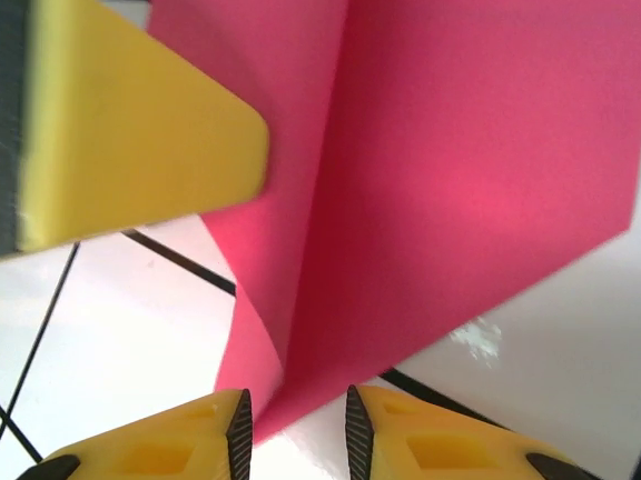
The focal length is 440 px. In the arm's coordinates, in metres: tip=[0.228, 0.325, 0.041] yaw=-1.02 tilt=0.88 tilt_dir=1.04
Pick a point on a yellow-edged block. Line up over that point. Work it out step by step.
Yellow-edged block: at (136, 139)
Going straight down, the gripper lands at: (354, 403)
Offset right in the image ≈ 0.002 m
Offset up in the image ≈ 0.040 m
Image right, in the arm's axes = (cos(yaw), sin(yaw)) = (cos(-1.02), sin(-1.02)) = (0.523, -0.852)
Image up, in the arm's axes = (-sin(yaw), cos(yaw)) = (0.852, 0.523)
Move = offset right * image right + offset up * image up = 0.002 * (0.523, -0.852) + 0.040 * (0.852, 0.523) = (0.035, 0.019) m
Goal = tip + move = (0.228, 0.325) + (0.035, 0.019) = (0.263, 0.344) m
Distance to move = sqrt(0.035^2 + 0.019^2) = 0.040 m
Lined up already (within 0.02 m)? 0.040 >= 0.02, so no
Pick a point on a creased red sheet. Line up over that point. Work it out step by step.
Creased red sheet: at (476, 143)
Going straight down, the gripper lands at: (354, 403)
Offset right in the image ≈ 0.040 m
Offset up in the image ≈ 0.065 m
Image right, in the arm's axes = (cos(yaw), sin(yaw)) = (cos(-1.02), sin(-1.02)) = (0.523, -0.852)
Image up, in the arm's axes = (-sin(yaw), cos(yaw)) = (0.852, 0.523)
Move = offset right * image right + offset up * image up = 0.040 * (0.523, -0.852) + 0.065 * (0.852, 0.523) = (0.076, 0.000) m
Goal = tip + move = (0.228, 0.325) + (0.076, 0.000) = (0.304, 0.325) m
Distance to move = sqrt(0.076^2 + 0.000^2) = 0.076 m
Lined up already (within 0.02 m)? 0.076 >= 0.02, so no
